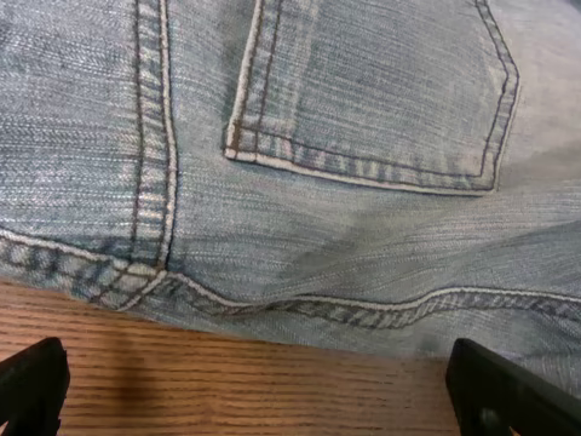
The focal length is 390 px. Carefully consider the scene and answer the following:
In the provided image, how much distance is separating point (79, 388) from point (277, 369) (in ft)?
0.218

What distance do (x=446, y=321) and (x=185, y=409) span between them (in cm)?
11.0

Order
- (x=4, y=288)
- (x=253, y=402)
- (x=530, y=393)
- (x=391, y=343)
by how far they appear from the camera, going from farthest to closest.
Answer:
(x=391, y=343) → (x=253, y=402) → (x=4, y=288) → (x=530, y=393)

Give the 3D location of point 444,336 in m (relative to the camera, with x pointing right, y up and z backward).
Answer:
(0.064, -0.049, -0.169)

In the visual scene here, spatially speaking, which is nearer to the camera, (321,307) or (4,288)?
(4,288)

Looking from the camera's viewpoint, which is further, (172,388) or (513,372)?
(172,388)

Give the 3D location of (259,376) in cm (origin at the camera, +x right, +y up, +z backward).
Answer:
(-1.1, -5.7, -14.0)

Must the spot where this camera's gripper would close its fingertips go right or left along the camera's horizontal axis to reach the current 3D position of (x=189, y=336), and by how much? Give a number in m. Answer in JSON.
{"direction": "left", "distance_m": 0.027}

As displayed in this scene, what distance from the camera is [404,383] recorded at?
0.531 ft

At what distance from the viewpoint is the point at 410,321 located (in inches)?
6.37

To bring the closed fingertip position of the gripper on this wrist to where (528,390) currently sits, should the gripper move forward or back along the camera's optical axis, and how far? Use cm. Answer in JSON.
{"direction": "back", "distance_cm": 2.4}

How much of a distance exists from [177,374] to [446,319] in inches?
4.37

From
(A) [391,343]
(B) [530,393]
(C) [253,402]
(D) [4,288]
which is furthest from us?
(A) [391,343]

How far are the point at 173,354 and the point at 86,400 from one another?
2.9 centimetres

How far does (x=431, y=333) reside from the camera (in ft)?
0.546

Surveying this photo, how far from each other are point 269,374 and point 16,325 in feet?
0.278

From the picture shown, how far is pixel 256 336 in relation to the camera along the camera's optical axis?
0.463ft

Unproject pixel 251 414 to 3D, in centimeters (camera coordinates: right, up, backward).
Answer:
(-1.4, -6.9, -13.7)

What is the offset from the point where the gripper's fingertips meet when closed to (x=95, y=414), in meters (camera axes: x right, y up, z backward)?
(-0.053, -0.028, -0.024)

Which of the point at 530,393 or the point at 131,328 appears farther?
the point at 131,328

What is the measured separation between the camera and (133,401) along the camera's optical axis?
12.3 cm

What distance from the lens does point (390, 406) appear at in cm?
15.8

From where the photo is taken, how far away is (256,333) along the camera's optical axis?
0.141 meters

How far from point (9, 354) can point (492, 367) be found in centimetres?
13.0

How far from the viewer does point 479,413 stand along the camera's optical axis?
0.086 metres

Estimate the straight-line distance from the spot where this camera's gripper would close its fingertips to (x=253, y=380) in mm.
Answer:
51

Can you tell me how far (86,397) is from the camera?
0.118 m
